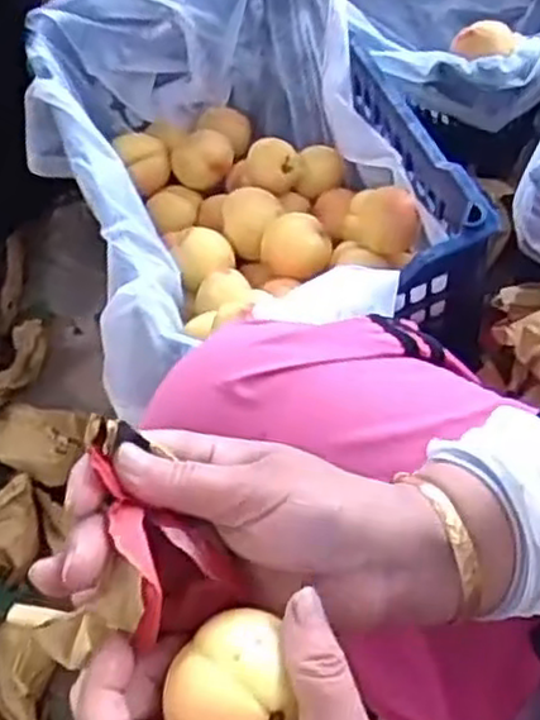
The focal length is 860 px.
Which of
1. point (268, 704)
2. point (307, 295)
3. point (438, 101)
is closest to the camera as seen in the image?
point (268, 704)

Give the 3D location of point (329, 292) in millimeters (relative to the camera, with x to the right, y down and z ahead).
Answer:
(50, -57, 722)

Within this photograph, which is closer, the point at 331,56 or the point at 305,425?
the point at 305,425

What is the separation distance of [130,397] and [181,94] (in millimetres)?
425

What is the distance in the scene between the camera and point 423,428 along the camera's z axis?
1.512ft

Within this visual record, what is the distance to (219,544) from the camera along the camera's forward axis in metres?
0.347

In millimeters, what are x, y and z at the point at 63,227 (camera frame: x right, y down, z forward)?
(-255, -168, 1108)

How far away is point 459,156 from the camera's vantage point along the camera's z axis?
101.0 cm

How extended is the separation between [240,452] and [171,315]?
0.388 meters

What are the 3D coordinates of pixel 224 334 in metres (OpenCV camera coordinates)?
(-0.025, -0.015, 0.499)

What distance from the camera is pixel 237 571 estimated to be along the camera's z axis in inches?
13.61

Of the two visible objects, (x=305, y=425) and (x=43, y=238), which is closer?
(x=305, y=425)

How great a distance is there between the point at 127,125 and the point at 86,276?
18.6 cm

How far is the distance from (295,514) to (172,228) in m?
0.672

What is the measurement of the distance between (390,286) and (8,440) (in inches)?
15.43

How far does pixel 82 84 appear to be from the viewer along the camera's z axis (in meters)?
0.948

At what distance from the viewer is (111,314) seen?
0.733m

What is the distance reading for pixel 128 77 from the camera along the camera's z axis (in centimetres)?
94.7

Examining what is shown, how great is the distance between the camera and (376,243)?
844 mm

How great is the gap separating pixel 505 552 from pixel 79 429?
59.9 cm

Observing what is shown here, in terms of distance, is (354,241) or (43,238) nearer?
(354,241)

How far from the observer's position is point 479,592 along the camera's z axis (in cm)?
35.3

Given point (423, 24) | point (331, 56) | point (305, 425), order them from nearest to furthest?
point (305, 425), point (331, 56), point (423, 24)
